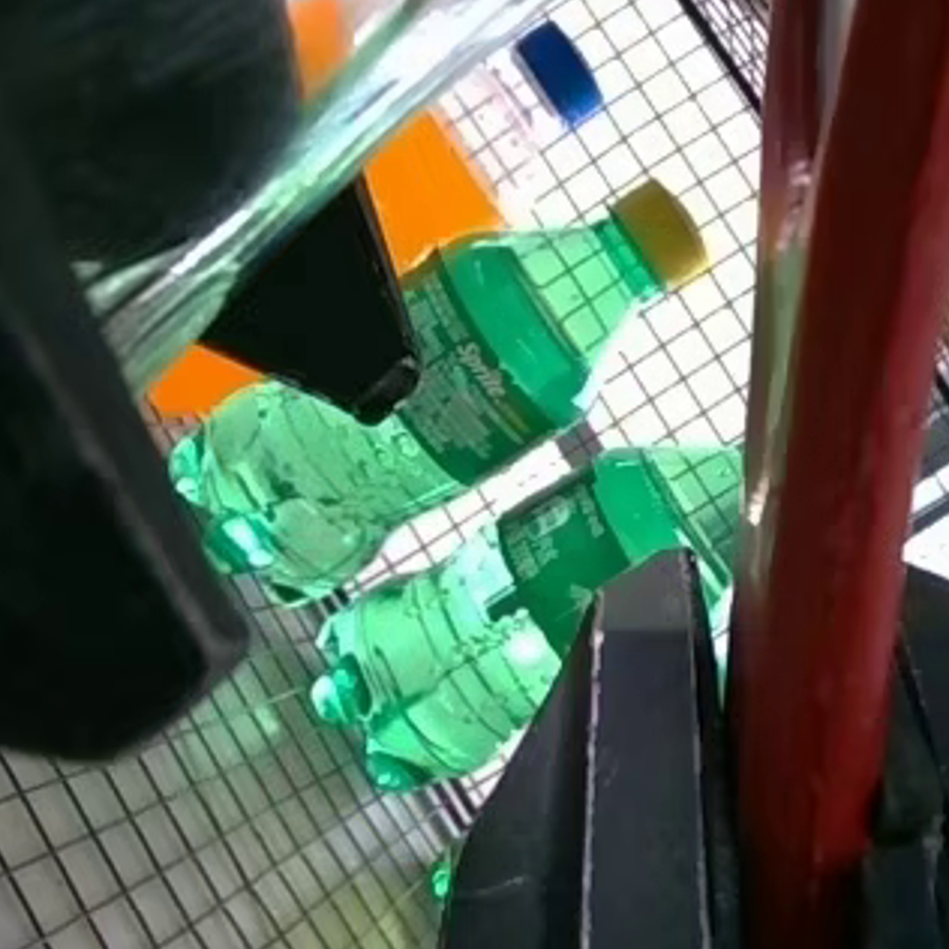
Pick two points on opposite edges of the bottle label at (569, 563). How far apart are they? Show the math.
Actual size ≈ 3.3 cm
Edges: (516, 587), (620, 541)
Apparent size = sqrt((620 - 516)^2 + (587 - 541)^2) = 114 px
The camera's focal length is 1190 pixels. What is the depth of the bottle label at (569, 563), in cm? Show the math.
Distance from the camera = focal length * actual size / apparent size = 1190 * 3.3 / 114 = 34.4 cm
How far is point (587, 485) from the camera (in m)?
0.339
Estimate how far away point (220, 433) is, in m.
0.334
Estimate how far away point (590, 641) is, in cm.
7.9
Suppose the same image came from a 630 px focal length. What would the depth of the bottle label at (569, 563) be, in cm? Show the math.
Distance from the camera = focal length * actual size / apparent size = 630 * 3.3 / 114 = 18.2 cm
